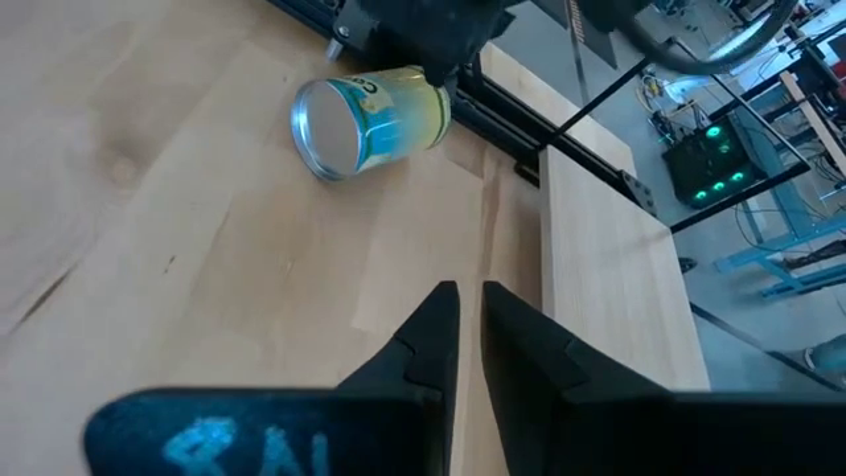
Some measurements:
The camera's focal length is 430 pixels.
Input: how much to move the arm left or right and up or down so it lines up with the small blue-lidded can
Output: 0.045m to the left, then 0.030m up
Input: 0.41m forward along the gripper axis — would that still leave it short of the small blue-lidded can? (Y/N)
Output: N
